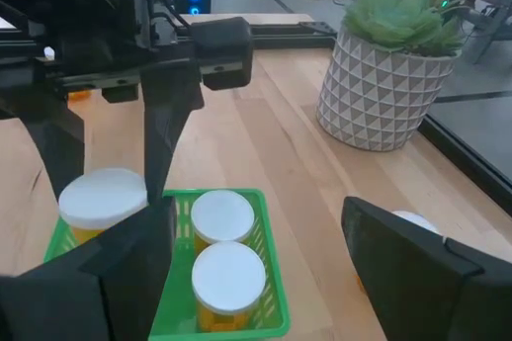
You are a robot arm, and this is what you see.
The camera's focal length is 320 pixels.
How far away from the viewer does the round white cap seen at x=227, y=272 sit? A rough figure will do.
Approximately 0.19 m.

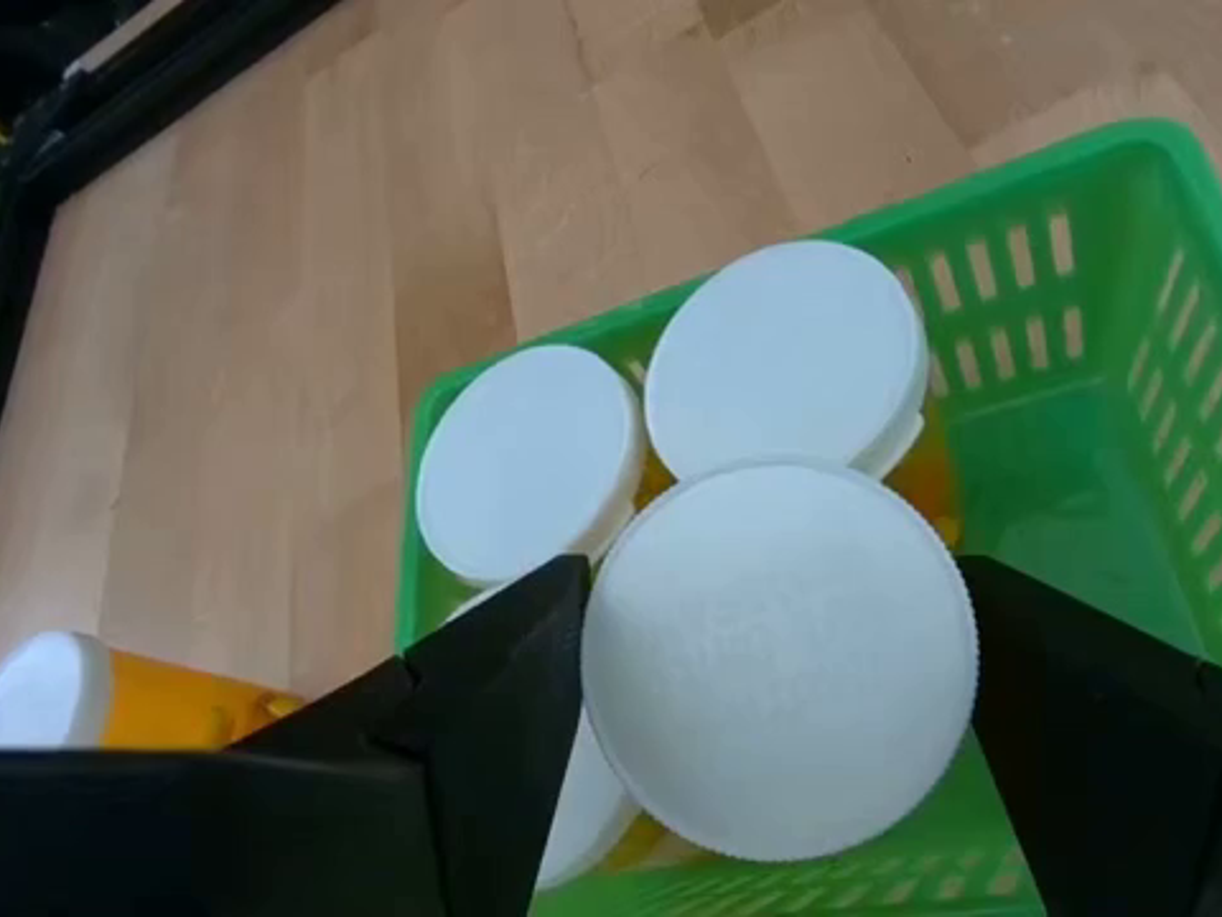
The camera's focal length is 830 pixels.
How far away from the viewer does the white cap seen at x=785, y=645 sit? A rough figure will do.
Approximately 0.09 m.

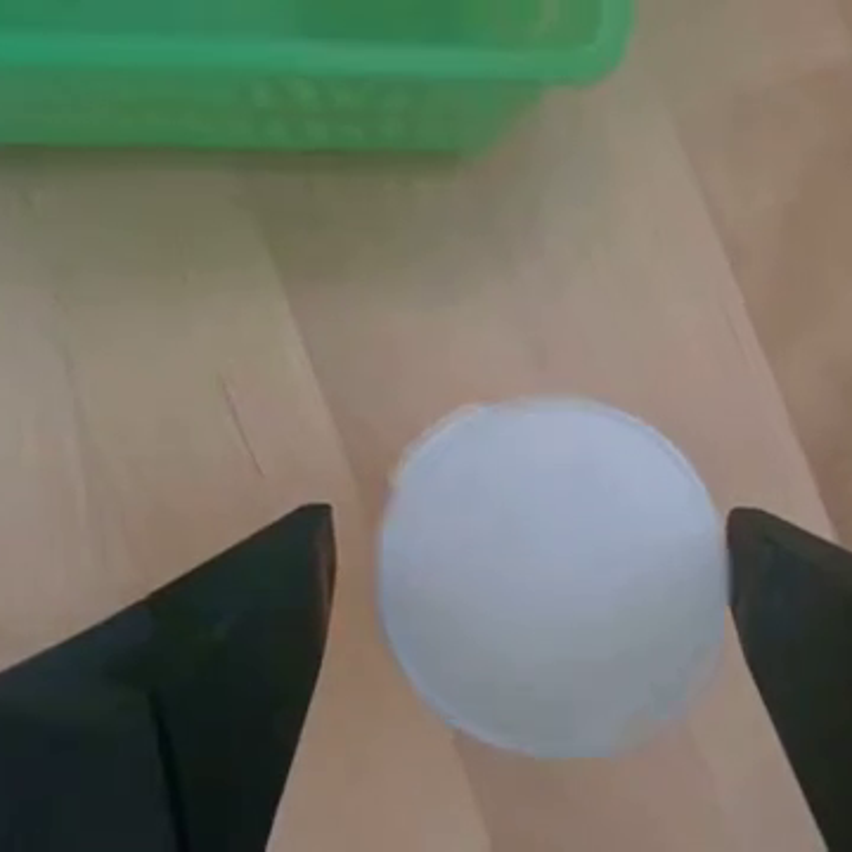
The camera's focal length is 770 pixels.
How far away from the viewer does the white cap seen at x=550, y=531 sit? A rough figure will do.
Approximately 0.09 m.

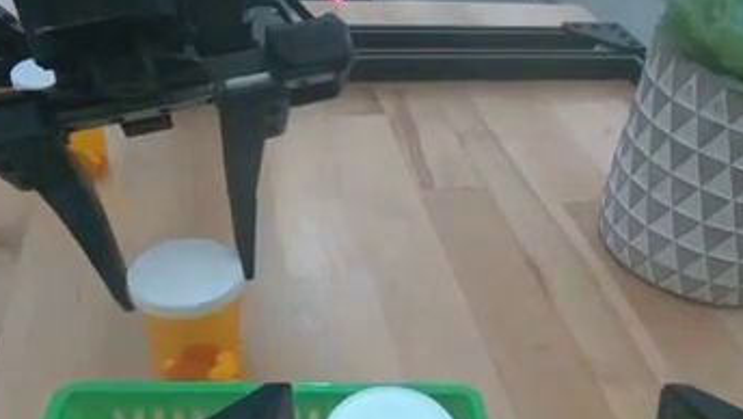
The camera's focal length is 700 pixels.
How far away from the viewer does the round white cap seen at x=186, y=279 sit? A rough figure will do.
Approximately 0.28 m.

